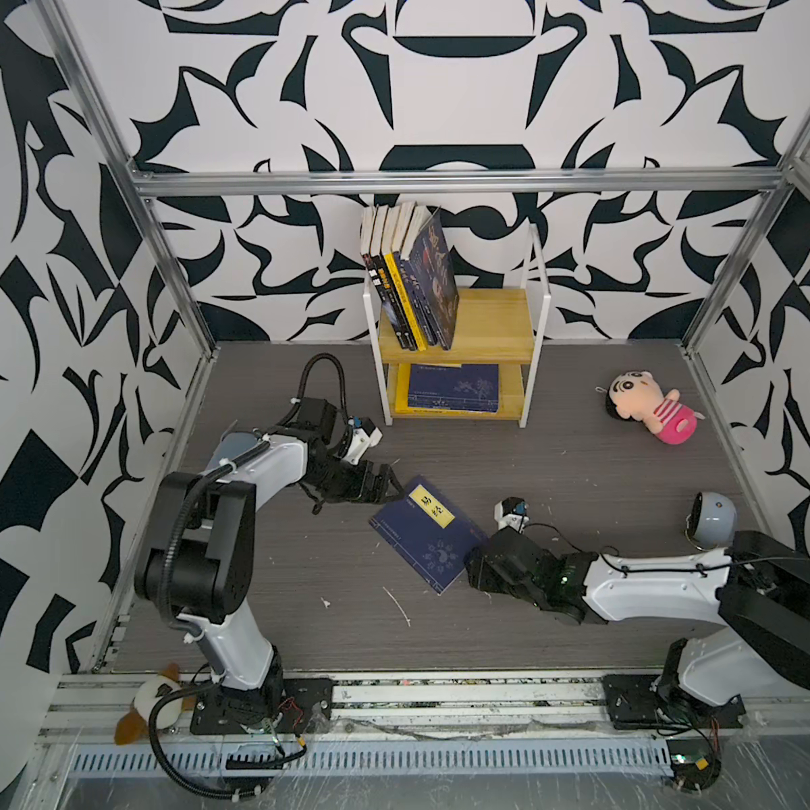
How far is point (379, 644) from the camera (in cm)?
81.8
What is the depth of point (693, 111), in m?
0.883
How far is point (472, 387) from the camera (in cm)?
105.3
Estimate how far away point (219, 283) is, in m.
1.152
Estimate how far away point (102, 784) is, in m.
0.698
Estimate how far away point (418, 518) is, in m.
0.945
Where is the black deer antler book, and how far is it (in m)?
(397, 306), 0.859 m
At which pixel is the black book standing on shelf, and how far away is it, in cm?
(370, 261), 79.8 cm
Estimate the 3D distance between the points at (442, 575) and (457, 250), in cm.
66.0
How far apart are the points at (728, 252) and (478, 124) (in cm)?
61.5
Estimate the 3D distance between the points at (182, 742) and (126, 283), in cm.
77.7
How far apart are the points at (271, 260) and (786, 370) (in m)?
1.061
